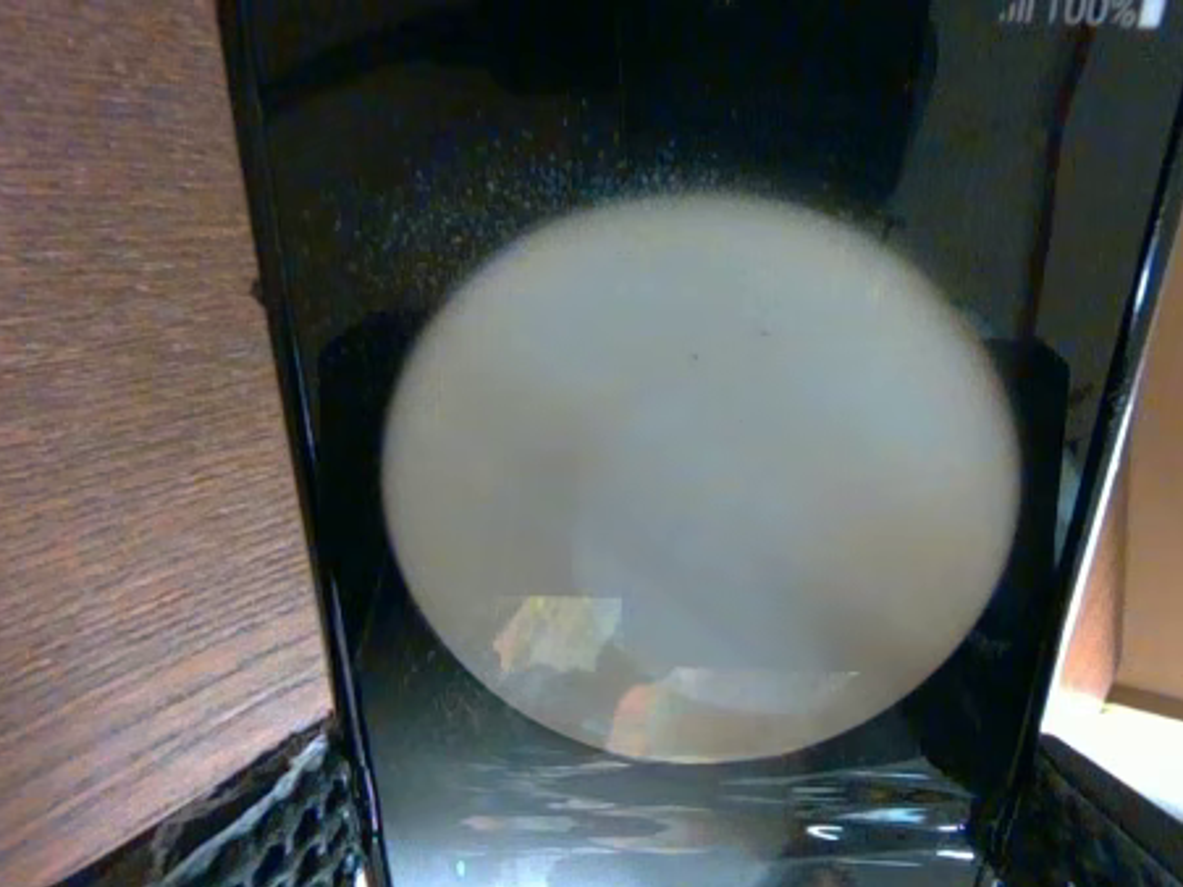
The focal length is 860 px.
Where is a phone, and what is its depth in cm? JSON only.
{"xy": [974, 127], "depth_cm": 6.4}
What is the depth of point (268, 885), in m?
0.07
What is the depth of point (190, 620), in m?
0.14
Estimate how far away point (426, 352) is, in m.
0.07
